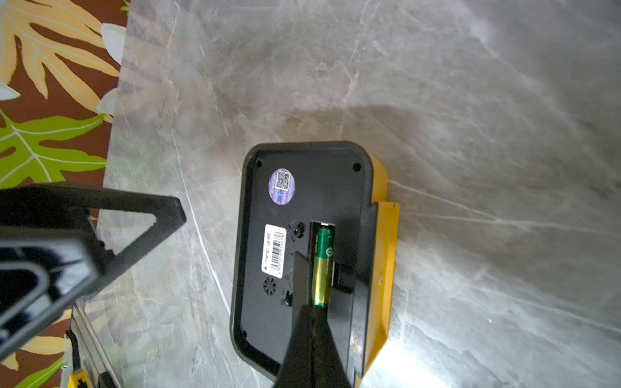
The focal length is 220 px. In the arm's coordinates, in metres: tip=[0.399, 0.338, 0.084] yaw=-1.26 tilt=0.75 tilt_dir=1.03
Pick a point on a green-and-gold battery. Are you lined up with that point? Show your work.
Green-and-gold battery: at (321, 265)
Spot straight below the gripper: (340, 293)
Gap right in the picture: about -0.012 m
Gap up in the picture: about 0.013 m
Picture right, in the arm's axes = (cos(yaw), sin(yaw)) = (cos(-1.26), sin(-1.26)) = (0.306, -0.952)
Picture up, in the arm's axes = (-sin(yaw), cos(yaw)) = (0.952, 0.306)
Move = gap right * picture right + gap up * picture up = -0.012 * (0.306, -0.952) + 0.013 * (0.952, 0.306) = (0.009, 0.015) m
Target = tip + move = (0.399, 0.338) + (0.009, 0.015) = (0.408, 0.353) m
Length of the move = sqrt(0.009^2 + 0.015^2) = 0.017 m
Lined up (within 0.02 m)? 0.017 < 0.02, so yes
